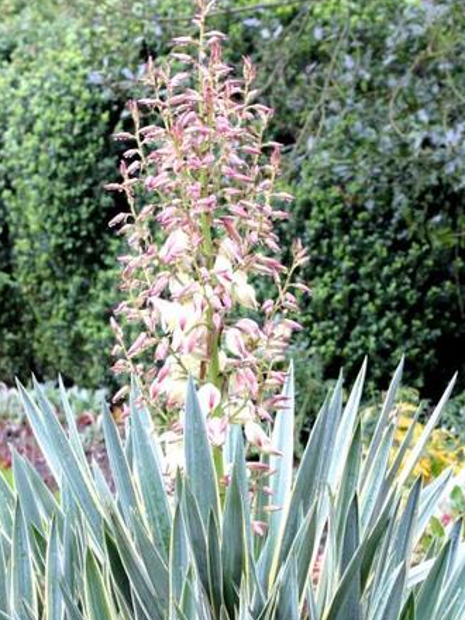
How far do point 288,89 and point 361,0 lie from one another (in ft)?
2.18

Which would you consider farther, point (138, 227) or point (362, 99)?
point (362, 99)

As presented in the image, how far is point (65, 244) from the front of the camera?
828 centimetres

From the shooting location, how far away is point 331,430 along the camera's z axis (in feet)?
8.81

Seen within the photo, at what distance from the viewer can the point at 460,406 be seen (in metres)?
7.11

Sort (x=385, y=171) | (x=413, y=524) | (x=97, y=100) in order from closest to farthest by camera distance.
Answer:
(x=413, y=524) → (x=385, y=171) → (x=97, y=100)

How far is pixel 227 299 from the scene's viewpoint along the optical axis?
2.30 m

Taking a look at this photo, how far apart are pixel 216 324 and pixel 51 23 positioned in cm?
733

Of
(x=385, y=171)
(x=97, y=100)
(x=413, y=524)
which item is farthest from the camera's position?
(x=97, y=100)

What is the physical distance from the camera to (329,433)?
8.77 ft

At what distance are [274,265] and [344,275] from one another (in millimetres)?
4834

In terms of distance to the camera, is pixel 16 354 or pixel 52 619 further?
pixel 16 354

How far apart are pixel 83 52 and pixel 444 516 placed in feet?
15.5

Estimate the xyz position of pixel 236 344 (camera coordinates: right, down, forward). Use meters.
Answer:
(0.01, 0.06, 2.30)

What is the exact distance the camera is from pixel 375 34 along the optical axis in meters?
6.90

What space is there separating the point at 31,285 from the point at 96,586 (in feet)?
21.9

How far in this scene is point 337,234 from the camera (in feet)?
23.5

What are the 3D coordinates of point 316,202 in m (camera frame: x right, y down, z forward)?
(0.48, -0.62, 7.11)

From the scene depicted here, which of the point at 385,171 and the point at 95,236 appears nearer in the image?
the point at 385,171

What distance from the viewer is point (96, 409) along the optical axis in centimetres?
795

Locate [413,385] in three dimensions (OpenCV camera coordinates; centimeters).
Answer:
(108, 45, 734)

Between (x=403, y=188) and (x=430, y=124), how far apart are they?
20.7 inches

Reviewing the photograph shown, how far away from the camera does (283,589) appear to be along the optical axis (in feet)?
7.39
